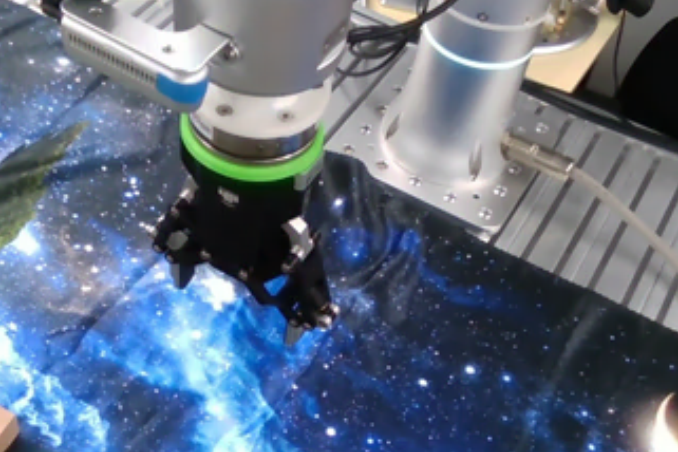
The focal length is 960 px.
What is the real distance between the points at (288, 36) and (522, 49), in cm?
59.1
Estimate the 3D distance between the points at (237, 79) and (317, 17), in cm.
5.4
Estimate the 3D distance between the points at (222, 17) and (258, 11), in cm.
2.0
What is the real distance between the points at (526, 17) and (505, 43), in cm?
3.3
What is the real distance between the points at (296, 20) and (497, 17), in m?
0.545
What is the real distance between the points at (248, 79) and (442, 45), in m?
0.566
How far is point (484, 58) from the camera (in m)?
1.009
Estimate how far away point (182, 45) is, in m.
0.524
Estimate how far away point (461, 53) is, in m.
1.013
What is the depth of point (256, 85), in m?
0.516
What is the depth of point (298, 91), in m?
0.527
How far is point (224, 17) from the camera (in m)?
0.486
